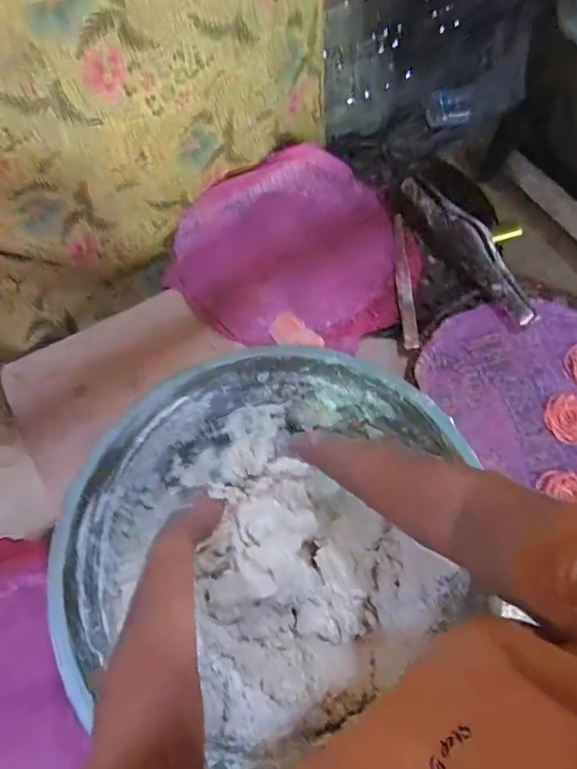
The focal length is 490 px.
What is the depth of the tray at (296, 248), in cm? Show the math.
Edge pixels: (173, 248), (394, 248)
Physical size ≈ 35.0 cm
Size in the image = 394 - 173 = 221 px
Distance from the camera = focal length * physical size / size in the image = 490 * 35.0 / 221 = 77.6 cm
